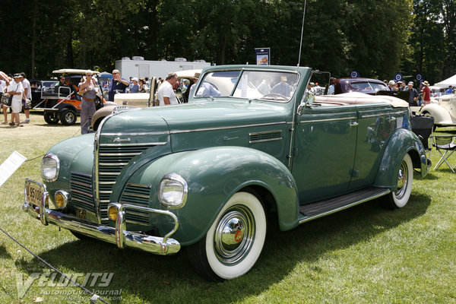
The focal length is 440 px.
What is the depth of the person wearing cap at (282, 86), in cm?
486.7
